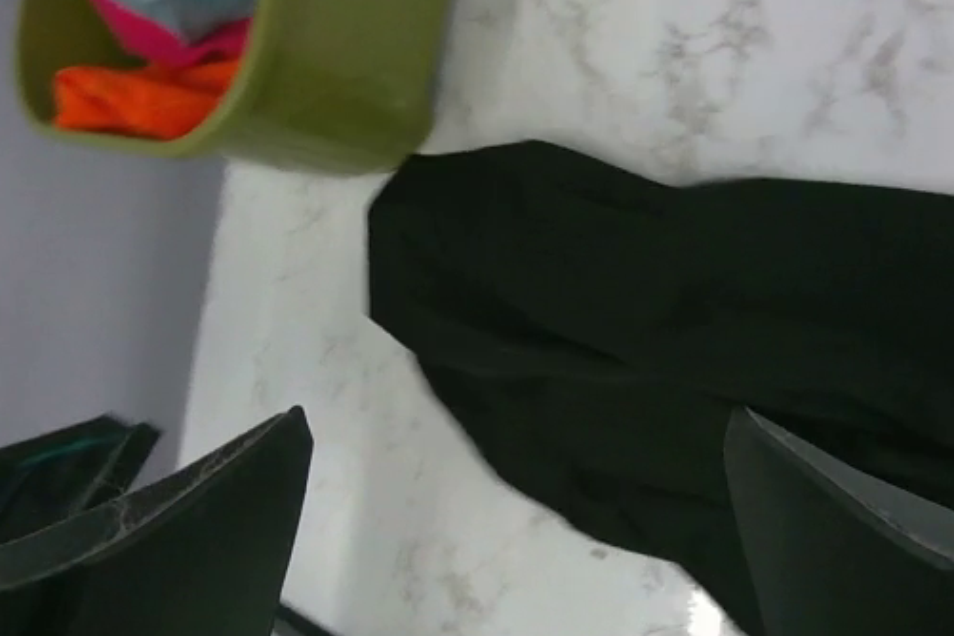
- Could you tell me how far to the left or right the cloth near column 153, row 101 is from the fingers in centimeters? Reply in plain English.
- Just about 21.6 cm left.
- Give the along-axis distance from the fingertip plane to the cloth near column 153, row 101. Give it in centimeters. Reply in plain English.
- The cloth near column 153, row 101 is 30.7 cm ahead.
